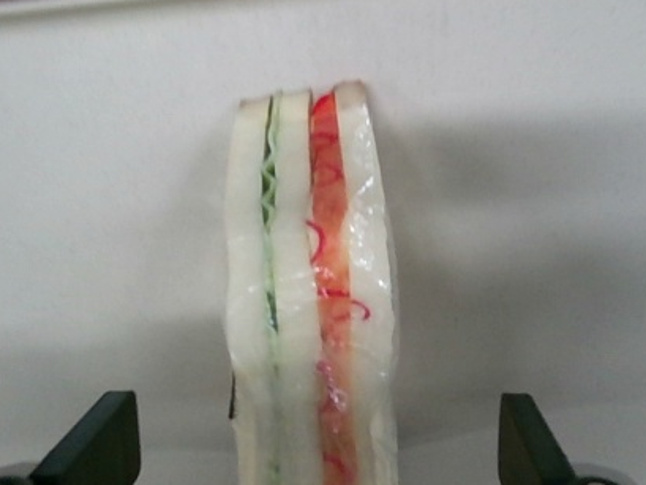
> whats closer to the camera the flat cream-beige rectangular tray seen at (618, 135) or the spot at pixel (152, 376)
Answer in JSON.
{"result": "flat cream-beige rectangular tray seen at (618, 135)"}
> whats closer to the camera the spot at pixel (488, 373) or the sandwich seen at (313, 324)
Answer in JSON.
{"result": "sandwich seen at (313, 324)"}
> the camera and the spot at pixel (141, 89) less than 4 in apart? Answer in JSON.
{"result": false}
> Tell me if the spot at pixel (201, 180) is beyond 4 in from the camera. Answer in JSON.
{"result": true}
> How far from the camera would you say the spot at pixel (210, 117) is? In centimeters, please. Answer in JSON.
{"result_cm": 22.5}
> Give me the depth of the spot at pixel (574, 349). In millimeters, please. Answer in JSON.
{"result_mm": 248}
